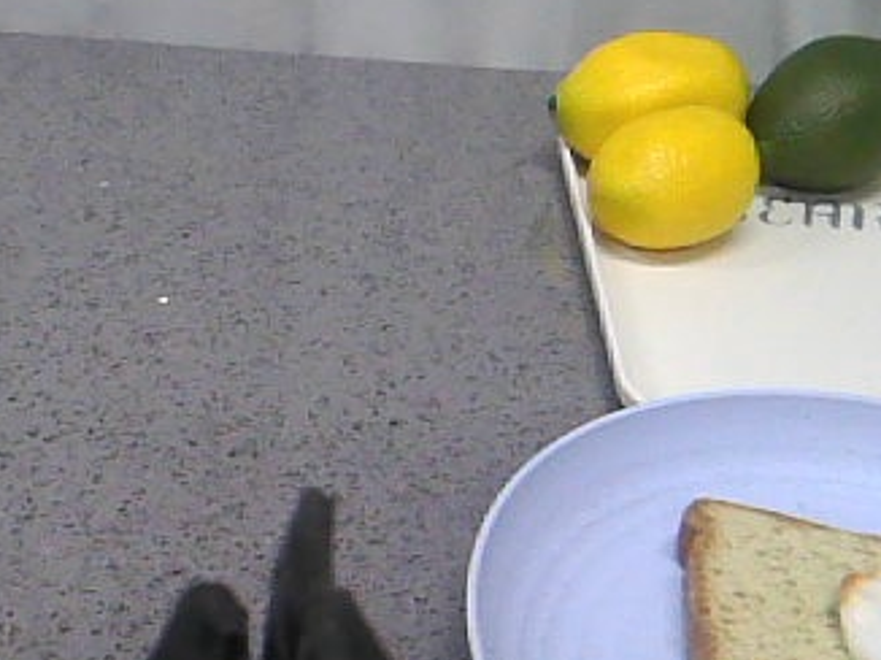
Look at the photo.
**Question:** Would tapping the lemon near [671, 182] from the right move it closer to the middle of the image?
**Answer:** Yes

**Question:** If a hook dragged the lemon horizontally until it reached the nearer side edge of the picture, would it move left or right?
**Answer:** Right

